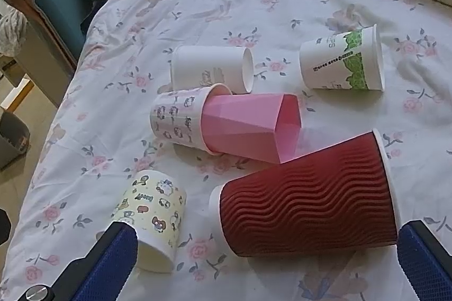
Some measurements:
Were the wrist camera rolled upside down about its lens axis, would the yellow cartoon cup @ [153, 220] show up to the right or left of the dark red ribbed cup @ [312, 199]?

right

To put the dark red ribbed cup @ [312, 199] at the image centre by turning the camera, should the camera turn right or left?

right

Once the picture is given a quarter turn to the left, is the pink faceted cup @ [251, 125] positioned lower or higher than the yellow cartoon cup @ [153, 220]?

higher

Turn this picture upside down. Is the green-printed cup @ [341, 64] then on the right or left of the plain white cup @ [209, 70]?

left

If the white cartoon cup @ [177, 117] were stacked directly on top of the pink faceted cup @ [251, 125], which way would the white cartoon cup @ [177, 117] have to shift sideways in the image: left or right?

right

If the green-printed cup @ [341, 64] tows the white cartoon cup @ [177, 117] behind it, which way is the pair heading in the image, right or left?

right

